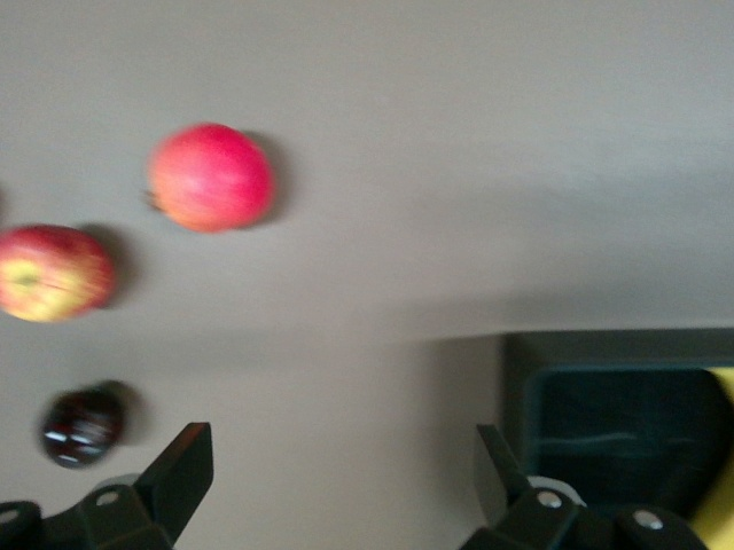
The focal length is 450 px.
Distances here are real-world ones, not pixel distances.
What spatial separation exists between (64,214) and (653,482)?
21.25 inches

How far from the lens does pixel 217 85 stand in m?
0.338

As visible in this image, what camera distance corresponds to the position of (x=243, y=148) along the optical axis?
0.293 metres

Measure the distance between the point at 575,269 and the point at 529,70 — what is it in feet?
0.512

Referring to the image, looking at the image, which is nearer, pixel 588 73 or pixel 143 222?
pixel 588 73

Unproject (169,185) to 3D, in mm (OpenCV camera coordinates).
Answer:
(-131, -62, 287)

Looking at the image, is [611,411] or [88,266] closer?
[88,266]

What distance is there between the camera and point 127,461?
15.48 inches

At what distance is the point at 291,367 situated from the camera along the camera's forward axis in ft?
1.220

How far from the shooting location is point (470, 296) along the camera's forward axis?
0.357 m

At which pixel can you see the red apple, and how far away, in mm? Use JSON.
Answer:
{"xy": [210, 178], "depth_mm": 283}

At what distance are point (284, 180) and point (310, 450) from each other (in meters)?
0.230

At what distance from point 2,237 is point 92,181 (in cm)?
7.7

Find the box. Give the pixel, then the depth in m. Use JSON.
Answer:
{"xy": [607, 401], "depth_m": 0.365}

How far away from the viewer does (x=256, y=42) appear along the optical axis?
0.332m

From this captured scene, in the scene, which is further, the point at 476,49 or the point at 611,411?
the point at 611,411

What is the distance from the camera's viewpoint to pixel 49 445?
33.6 centimetres

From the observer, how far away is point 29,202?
35.8cm

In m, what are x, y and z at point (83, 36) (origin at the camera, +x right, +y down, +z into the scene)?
(-0.219, -0.186, 0.336)
